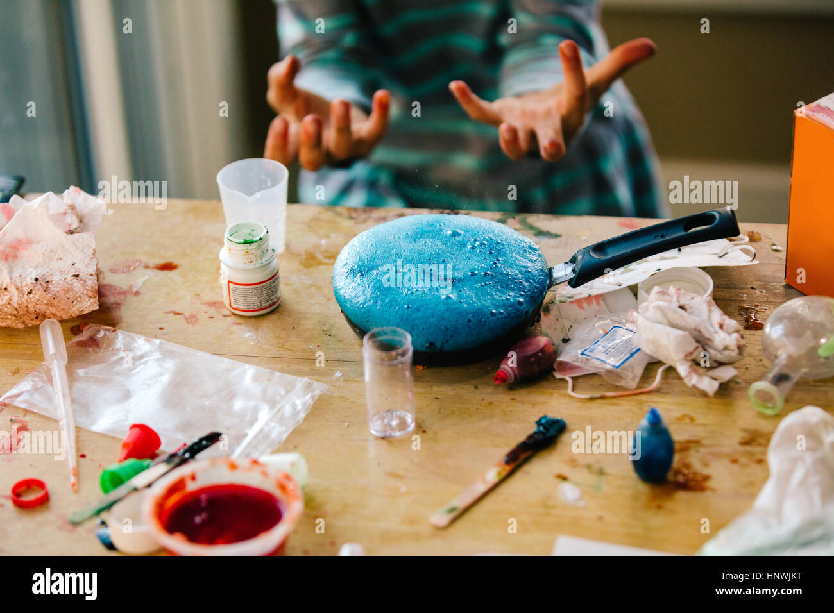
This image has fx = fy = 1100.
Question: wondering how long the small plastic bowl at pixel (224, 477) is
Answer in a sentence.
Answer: The real-world length of the small plastic bowl at pixel (224, 477) comes to approximately 96 mm.

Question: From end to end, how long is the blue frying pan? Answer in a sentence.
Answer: The length of the blue frying pan is about 298 mm.

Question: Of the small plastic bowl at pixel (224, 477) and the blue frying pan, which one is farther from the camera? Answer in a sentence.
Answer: Of the blue frying pan and the small plastic bowl at pixel (224, 477), the camera is farther from the blue frying pan.

